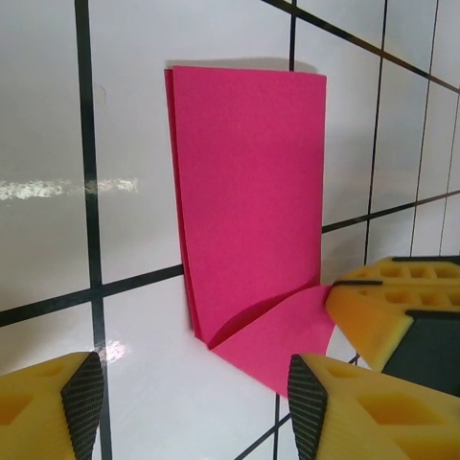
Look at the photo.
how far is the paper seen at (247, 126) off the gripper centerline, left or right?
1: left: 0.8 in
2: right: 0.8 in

2: right: 0.8 in

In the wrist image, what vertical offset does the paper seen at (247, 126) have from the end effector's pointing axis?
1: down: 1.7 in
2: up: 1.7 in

2: up: 1.7 in

